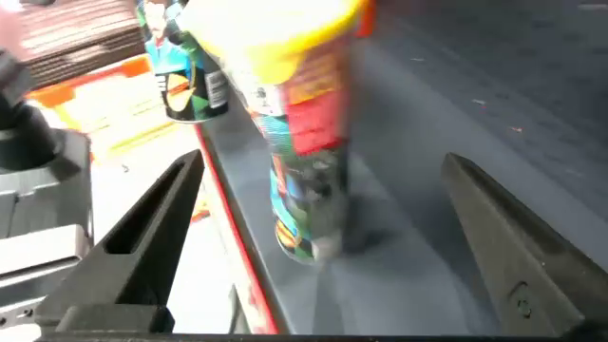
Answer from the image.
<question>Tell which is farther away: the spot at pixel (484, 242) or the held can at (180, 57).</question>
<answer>held can at (180, 57)</answer>
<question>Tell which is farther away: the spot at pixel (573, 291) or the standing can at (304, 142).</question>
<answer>standing can at (304, 142)</answer>
